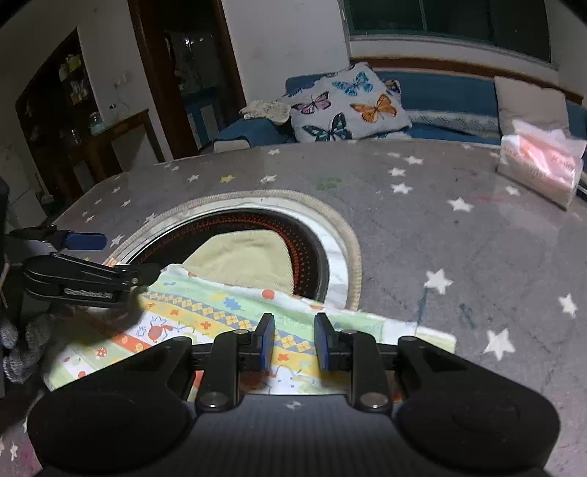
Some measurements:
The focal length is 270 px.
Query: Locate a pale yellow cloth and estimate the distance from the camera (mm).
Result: column 242, row 257, 245 mm
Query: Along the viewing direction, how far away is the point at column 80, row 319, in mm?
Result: 197
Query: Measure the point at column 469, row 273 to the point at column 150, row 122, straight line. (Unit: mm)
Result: 2661
